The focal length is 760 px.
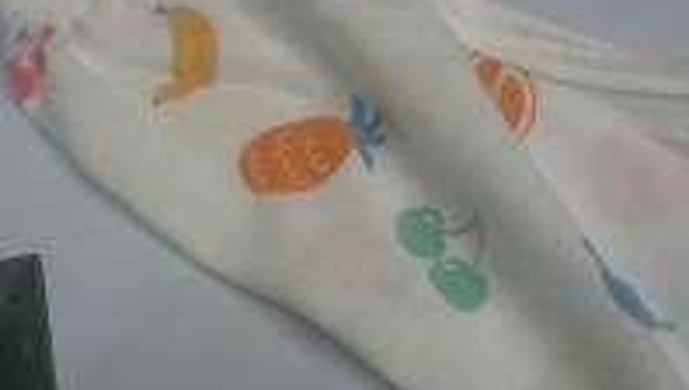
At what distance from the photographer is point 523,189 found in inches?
7.25

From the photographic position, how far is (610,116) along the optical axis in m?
0.220

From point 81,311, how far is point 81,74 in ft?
0.238

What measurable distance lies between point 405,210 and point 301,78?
55 mm

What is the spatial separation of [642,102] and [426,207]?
0.262ft

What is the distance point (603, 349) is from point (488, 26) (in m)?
0.117

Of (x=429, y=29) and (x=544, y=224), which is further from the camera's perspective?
(x=429, y=29)

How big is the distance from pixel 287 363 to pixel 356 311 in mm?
20

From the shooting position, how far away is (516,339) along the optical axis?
169 millimetres

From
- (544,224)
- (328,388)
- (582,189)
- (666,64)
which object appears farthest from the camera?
(666,64)

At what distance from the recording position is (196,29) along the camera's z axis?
224 millimetres

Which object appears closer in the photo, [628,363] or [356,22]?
[628,363]

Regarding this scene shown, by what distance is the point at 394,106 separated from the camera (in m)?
0.201

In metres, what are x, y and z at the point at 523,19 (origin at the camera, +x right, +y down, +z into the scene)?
(0.057, -0.055, 0.244)

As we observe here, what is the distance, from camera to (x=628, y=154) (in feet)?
0.689

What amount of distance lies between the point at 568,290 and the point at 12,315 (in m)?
0.131

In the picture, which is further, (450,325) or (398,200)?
(398,200)

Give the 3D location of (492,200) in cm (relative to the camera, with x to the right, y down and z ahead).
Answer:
(3.6, 0.2, 18.7)

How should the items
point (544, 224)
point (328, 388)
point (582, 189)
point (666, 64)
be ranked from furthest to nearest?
1. point (666, 64)
2. point (582, 189)
3. point (544, 224)
4. point (328, 388)

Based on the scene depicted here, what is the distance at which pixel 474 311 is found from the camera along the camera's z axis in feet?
0.567

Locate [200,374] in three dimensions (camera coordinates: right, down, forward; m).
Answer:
(-0.031, 0.038, 0.159)

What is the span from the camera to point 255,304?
17.1cm

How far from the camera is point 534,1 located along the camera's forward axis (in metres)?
0.257
